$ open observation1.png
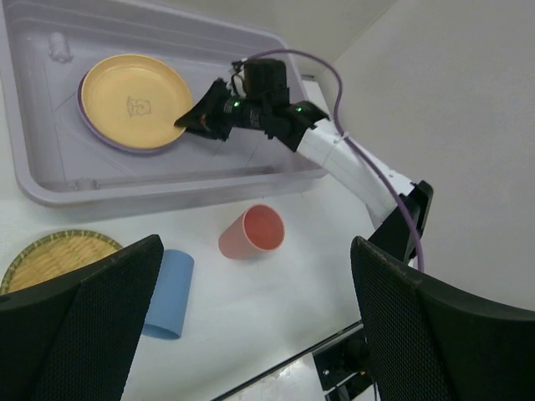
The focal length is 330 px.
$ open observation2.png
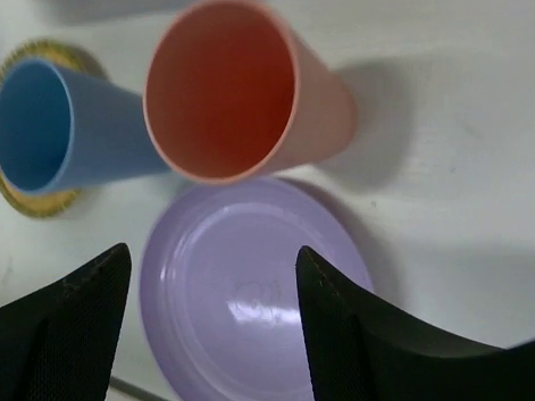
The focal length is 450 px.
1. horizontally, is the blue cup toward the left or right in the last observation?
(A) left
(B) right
(A) left
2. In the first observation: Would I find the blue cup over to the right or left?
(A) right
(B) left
(B) left
